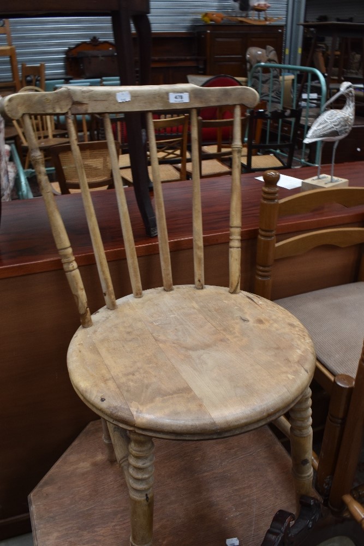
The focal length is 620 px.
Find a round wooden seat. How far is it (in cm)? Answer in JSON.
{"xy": [192, 362], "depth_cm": 101.9}
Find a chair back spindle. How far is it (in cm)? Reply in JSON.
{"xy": [57, 225], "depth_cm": 106.5}
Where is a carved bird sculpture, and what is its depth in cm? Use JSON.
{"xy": [334, 123], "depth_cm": 154.7}
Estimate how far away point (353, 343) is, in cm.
122.0
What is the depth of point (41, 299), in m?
1.22
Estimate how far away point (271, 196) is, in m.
1.25
